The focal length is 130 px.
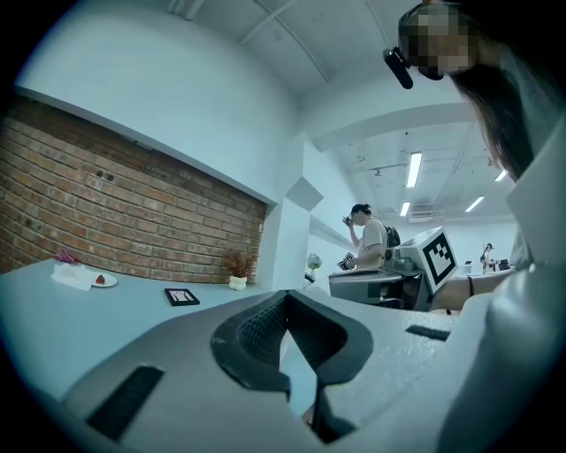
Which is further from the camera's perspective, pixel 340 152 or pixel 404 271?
pixel 340 152

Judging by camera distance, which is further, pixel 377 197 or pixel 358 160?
pixel 377 197

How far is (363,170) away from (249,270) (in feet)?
10.72

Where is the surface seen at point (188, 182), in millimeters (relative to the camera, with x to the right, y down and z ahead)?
(-577, -260, 687)

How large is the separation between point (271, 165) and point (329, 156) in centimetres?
159.8

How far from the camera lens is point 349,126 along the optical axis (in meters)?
1.00

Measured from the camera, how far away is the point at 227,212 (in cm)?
88.8

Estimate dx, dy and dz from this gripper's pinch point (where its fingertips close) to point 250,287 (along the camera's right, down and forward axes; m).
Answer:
(-0.238, 0.375, 0.743)

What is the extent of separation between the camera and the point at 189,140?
1.868 feet

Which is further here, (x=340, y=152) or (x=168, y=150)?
(x=340, y=152)

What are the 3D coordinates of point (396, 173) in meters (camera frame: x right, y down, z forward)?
(2.739, -1.266, 2.570)

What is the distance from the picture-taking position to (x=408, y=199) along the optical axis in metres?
3.33

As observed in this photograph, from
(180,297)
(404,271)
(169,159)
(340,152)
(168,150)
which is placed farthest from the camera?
(340,152)

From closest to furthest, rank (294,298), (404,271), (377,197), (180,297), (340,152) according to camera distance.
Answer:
(294,298), (404,271), (180,297), (340,152), (377,197)

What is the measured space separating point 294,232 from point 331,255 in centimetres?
146.3

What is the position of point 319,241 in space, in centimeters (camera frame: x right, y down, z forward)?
(53.7, 24.8, 197.7)

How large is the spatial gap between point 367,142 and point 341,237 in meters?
1.90

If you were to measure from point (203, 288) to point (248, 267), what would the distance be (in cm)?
29.2

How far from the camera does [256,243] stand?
3.489 ft

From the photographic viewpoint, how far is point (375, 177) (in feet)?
9.39

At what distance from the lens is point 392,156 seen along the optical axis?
2.17 metres

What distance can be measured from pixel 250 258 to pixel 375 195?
4218 millimetres

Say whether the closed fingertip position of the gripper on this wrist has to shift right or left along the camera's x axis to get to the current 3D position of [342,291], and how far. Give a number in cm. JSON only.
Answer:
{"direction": "right", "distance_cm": 6.6}

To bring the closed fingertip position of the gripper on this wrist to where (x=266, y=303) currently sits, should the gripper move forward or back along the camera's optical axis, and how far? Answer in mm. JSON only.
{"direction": "back", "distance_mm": 27}

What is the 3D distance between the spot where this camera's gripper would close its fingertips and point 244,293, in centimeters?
74.1

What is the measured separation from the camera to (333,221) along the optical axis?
1972 mm

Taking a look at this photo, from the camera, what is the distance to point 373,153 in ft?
7.38
